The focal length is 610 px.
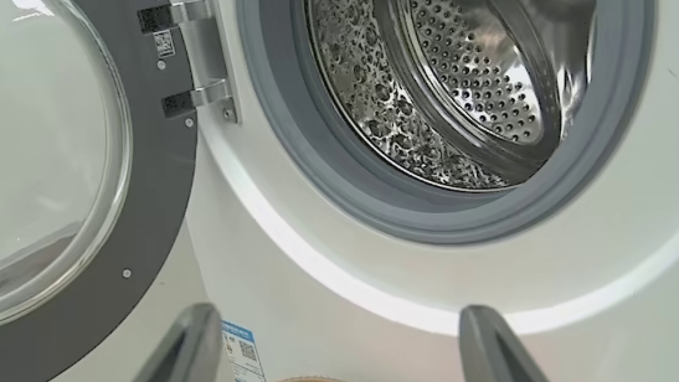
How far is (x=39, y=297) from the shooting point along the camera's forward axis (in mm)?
377

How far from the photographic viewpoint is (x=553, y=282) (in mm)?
428

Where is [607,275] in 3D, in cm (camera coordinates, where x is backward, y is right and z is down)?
(-40.1, 17.5, 5.6)

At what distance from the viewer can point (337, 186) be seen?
0.518m

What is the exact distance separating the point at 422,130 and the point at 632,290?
38.7 centimetres

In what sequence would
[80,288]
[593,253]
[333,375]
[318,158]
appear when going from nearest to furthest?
[593,253] < [80,288] < [318,158] < [333,375]

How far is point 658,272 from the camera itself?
365 mm

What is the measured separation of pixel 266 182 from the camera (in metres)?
0.562

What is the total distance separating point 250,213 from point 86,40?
0.216 meters

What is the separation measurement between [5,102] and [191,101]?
0.161 metres

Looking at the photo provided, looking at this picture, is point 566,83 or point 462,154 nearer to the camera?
point 566,83

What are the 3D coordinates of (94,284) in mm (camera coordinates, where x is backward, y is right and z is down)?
(-471, -195, 75)

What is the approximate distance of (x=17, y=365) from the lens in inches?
17.34

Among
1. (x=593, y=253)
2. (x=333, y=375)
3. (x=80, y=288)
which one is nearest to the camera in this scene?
(x=593, y=253)

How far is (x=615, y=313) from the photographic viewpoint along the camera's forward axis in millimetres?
390

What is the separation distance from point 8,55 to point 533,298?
0.390 meters

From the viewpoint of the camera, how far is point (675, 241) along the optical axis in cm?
36.0

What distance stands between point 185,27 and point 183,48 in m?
0.022

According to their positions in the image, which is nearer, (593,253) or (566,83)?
(593,253)

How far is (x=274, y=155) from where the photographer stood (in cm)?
54.6

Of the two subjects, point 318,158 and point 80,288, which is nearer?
point 80,288

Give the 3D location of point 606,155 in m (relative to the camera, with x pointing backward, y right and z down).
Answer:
(-0.378, 0.160, -0.020)

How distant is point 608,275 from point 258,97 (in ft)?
0.999
